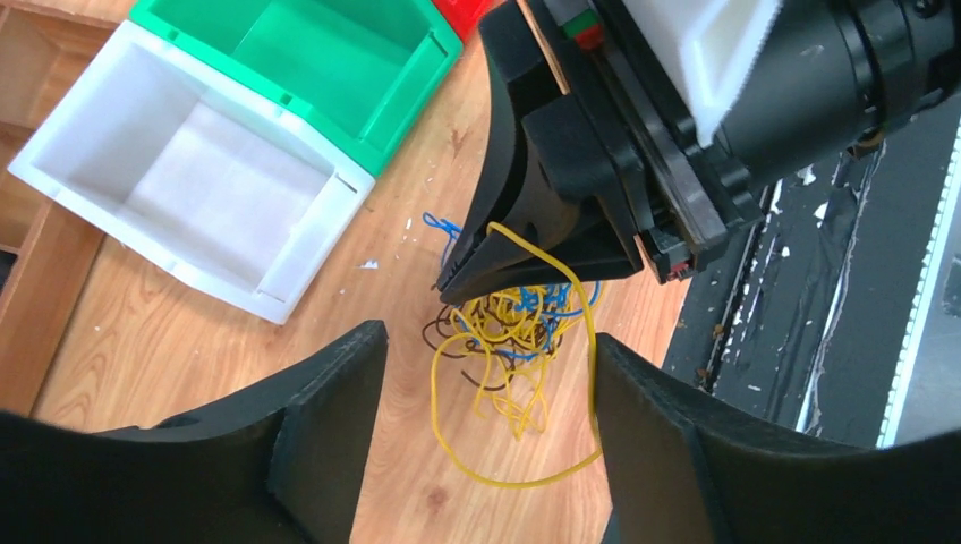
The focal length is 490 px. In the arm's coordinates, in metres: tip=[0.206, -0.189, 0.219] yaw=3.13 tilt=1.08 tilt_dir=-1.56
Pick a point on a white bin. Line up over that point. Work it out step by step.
White bin: at (164, 152)
Spot straight below the gripper: (500, 361)
Gap right in the image ≈ -0.264 m
Gap up in the image ≈ 0.156 m
Image right, in the arm's axes = (cos(yaw), sin(yaw)) = (cos(3.13), sin(3.13)) = (-1.000, 0.012)
Image up, in the arm's axes = (-sin(yaw), cos(yaw)) = (-0.012, -1.000)
Move = gap right · image right + gap up · image up = -0.264 · (-1.000, 0.012) + 0.156 · (-0.012, -1.000) = (0.262, -0.159) m
Target = tip + move = (0.206, -0.189) + (0.262, -0.159) = (0.468, -0.348) m
Length of the move = √(0.262² + (-0.159)²) = 0.306 m
Lined up to begin with (within 0.02 m)? 0.306 ≥ 0.02, so no
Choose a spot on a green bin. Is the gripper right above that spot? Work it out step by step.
Green bin: at (348, 59)
Spot straight below the gripper: (500, 361)
Gap right in the image ≈ -0.125 m
Gap up in the image ≈ 0.237 m
Image right, in the arm's axes = (cos(yaw), sin(yaw)) = (cos(3.13), sin(3.13)) = (-1.000, 0.012)
Image up, in the arm's axes = (-sin(yaw), cos(yaw)) = (-0.012, -1.000)
Move = gap right · image right + gap up · image up = -0.125 · (-1.000, 0.012) + 0.237 · (-0.012, -1.000) = (0.122, -0.238) m
Target = tip + move = (0.206, -0.189) + (0.122, -0.238) = (0.328, -0.427) m
Length of the move = √(0.122² + (-0.238)²) = 0.267 m
Lined up (within 0.02 m)? 0.267 ≥ 0.02, so no
